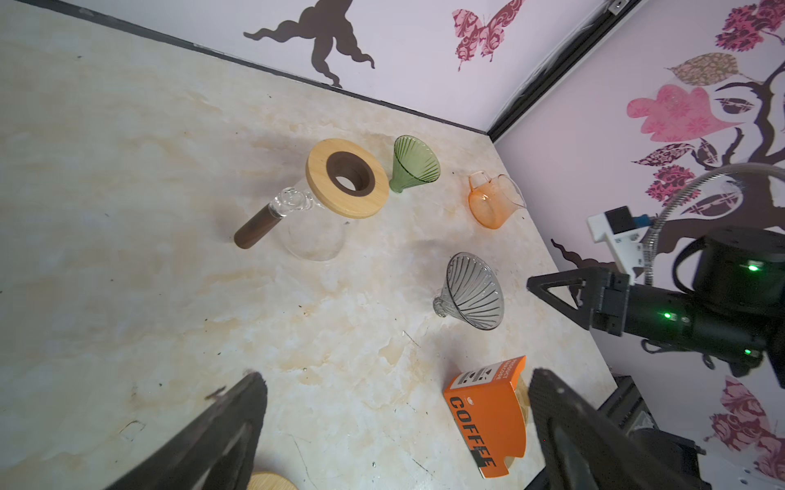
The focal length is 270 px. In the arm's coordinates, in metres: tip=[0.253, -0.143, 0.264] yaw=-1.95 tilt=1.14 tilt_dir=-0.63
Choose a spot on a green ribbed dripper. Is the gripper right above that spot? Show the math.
Green ribbed dripper: at (415, 164)
Spot straight below the gripper: (272, 424)
Error right in the picture ~ 0.150 m
Error up in the picture ~ 0.377 m
Picture right, in the arm's axes = (cos(yaw), sin(yaw)) = (cos(-1.95), sin(-1.95)) = (-0.370, -0.929)
Picture up, in the arm's axes = (-sin(yaw), cos(yaw)) = (0.929, -0.370)
Move = error right * picture right + error up * picture up = 0.150 * (-0.370, -0.929) + 0.377 * (0.929, -0.370) = (0.295, -0.279) m
New position = tip + move = (0.253, -0.143) + (0.295, -0.279) = (0.548, -0.422) m
Distance to move = sqrt(0.295**2 + (-0.279)**2) = 0.406 m
Lined up (within 0.02 m)? 0.406 >= 0.02, so no
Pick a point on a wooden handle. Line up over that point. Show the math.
Wooden handle: at (263, 221)
Spot straight below the gripper: (272, 424)
Error right in the picture ~ -0.061 m
Error up in the picture ~ 0.162 m
Picture right, in the arm's axes = (cos(yaw), sin(yaw)) = (cos(-1.95), sin(-1.95)) = (-0.370, -0.929)
Picture up, in the arm's axes = (-sin(yaw), cos(yaw)) = (0.929, -0.370)
Move = error right * picture right + error up * picture up = -0.061 * (-0.370, -0.929) + 0.162 * (0.929, -0.370) = (0.173, -0.003) m
New position = tip + move = (0.253, -0.143) + (0.173, -0.003) = (0.426, -0.146) m
Distance to move = sqrt(0.173**2 + (-0.003)**2) = 0.173 m
Already lined up (within 0.02 m)? 0.173 >= 0.02, so no
